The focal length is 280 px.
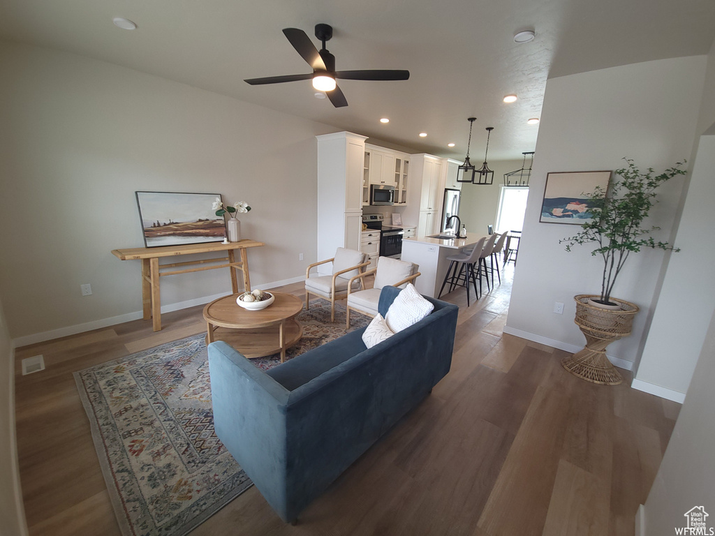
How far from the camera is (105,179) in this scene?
280 centimetres

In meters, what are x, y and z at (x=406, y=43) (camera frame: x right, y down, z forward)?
(0.37, -1.69, 2.12)

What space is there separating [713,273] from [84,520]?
12.9 ft

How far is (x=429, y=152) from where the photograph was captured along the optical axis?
23.4 ft

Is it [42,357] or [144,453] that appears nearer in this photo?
[144,453]

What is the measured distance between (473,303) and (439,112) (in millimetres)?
2697

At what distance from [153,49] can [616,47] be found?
11.9 feet

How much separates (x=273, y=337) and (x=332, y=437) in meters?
1.59

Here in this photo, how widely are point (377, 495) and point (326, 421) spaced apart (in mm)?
597

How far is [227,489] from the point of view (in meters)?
1.43

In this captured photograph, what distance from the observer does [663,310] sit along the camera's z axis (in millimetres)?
2146

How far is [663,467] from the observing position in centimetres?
119

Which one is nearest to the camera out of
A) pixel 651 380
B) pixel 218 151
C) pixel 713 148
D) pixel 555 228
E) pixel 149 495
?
pixel 149 495

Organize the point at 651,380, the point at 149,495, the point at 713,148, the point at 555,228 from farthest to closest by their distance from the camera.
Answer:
the point at 555,228 → the point at 651,380 → the point at 713,148 → the point at 149,495

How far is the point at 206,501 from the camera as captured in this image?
136cm

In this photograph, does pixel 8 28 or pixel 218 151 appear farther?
pixel 218 151

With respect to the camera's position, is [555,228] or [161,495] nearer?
[161,495]

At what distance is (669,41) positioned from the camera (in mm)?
1925

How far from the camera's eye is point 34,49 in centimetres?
236

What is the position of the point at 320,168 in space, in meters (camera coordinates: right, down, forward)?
(-0.62, -1.68, 4.74)

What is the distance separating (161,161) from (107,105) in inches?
24.1

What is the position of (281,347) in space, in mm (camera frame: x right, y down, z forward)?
(-662, 693, 2436)

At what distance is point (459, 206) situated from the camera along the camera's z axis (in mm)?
8039
